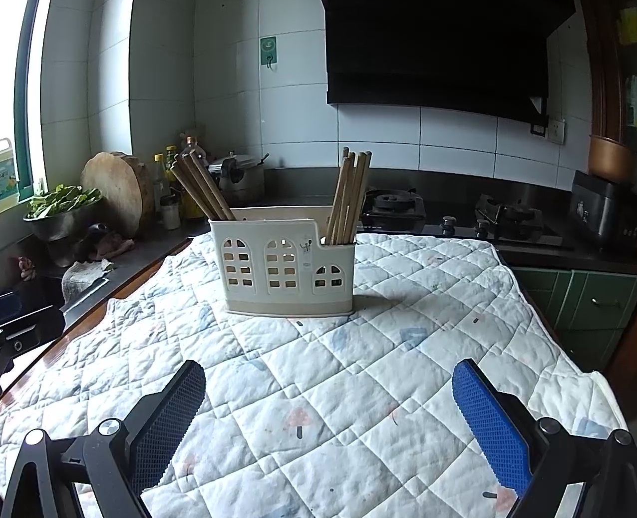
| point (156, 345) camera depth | 36.0 centimetres |
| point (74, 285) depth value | 59.4 centimetres |
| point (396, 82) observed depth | 96.5 centimetres |
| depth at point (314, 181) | 122.2 centimetres |
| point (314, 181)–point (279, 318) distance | 89.6 centimetres |
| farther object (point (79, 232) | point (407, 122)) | point (407, 122) |
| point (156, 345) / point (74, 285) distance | 46.4 centimetres |
